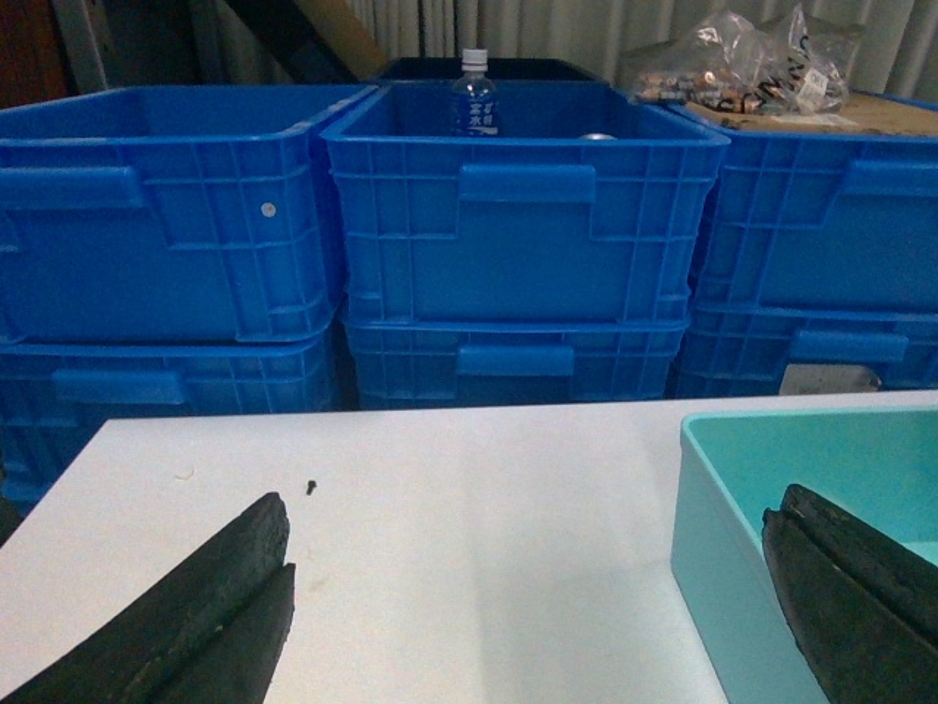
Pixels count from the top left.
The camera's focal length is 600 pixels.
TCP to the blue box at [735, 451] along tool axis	0.188 metres
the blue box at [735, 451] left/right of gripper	right
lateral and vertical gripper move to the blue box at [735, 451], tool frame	right 0.136 metres; down 0.140 metres
